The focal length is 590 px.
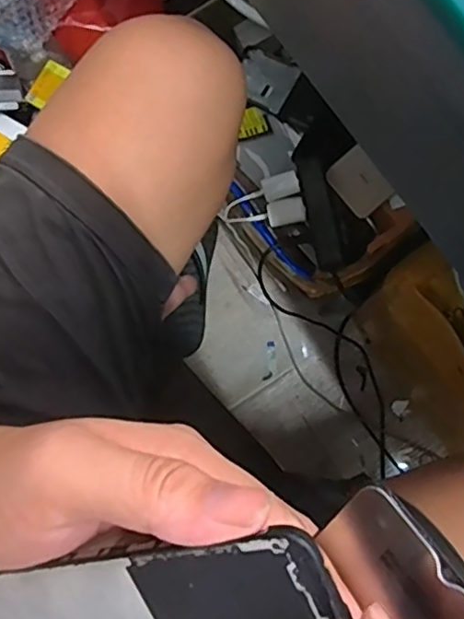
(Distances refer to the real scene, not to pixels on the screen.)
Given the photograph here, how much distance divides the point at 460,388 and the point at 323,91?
0.383 metres

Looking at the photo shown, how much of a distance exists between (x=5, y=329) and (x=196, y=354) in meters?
0.546

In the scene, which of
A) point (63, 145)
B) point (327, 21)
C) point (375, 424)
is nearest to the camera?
point (63, 145)

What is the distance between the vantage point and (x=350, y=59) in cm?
68.2

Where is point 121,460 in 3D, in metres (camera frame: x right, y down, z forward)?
(-0.033, 0.046, 0.190)

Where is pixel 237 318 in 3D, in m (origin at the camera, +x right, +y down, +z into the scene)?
(0.010, 0.012, 0.943)

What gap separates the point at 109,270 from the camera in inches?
16.08

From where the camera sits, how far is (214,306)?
3.084 ft

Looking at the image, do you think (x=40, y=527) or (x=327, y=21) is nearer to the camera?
(x=40, y=527)

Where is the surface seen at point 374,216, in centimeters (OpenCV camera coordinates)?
(17.7, -11.7, 72.4)

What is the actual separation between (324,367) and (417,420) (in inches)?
6.29

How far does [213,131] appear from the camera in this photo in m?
0.411

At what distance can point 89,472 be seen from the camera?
7.36 inches

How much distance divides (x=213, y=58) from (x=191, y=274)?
0.549m

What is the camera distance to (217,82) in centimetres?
40.0

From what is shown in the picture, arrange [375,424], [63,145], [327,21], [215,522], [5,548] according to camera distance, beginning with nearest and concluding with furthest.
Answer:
[215,522]
[5,548]
[63,145]
[327,21]
[375,424]

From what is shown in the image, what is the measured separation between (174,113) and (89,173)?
6.8cm

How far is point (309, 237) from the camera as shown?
0.694 metres

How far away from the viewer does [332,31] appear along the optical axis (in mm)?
672

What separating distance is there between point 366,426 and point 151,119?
65.6 cm

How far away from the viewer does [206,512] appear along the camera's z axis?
0.178 m

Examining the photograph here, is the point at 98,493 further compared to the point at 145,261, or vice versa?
the point at 145,261

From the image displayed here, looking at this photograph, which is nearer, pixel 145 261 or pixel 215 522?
pixel 215 522
